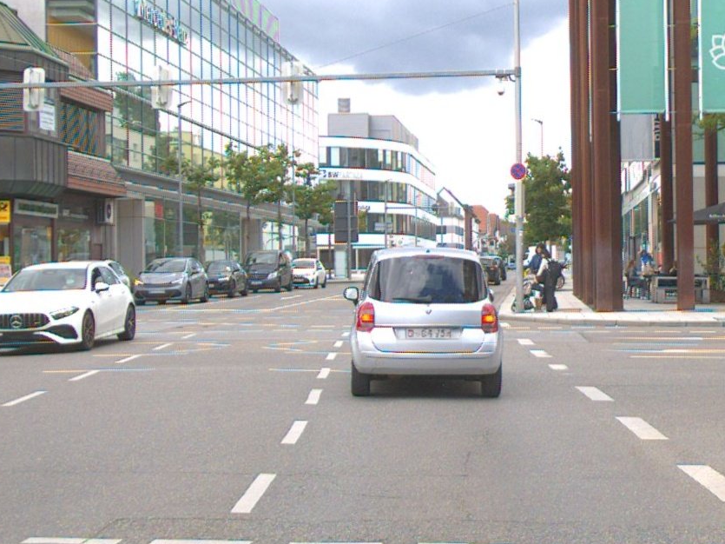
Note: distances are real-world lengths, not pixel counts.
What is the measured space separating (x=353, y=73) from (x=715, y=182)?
18.7 m

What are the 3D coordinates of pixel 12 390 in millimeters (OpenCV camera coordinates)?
(-3879, 1254, 16128)

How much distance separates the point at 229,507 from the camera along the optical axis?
28.0 feet

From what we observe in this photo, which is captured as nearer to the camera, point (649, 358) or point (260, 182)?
point (649, 358)

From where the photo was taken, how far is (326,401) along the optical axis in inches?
569

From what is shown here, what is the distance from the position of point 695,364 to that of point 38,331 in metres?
10.7

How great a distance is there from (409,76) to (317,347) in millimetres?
13674

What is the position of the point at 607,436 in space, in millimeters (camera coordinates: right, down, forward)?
(2047, 1311, 11608)

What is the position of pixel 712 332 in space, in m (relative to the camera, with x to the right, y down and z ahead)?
(6.71, 1.11, 26.47)

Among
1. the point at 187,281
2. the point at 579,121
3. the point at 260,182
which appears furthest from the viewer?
the point at 260,182

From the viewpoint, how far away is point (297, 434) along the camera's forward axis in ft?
38.8

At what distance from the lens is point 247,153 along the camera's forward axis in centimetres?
7504

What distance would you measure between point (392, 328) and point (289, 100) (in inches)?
855

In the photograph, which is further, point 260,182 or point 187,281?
point 260,182

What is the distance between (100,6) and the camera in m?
63.7

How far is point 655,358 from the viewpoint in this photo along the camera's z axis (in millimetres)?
20257

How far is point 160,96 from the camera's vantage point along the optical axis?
35.9 m

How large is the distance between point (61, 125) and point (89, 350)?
25.5 metres

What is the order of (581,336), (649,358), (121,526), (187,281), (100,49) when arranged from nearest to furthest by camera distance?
(121,526)
(649,358)
(581,336)
(187,281)
(100,49)

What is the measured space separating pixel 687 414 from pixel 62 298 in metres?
13.3

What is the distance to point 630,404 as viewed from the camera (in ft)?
46.9

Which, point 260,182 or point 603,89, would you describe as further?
point 260,182

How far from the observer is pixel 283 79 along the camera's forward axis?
35.4m
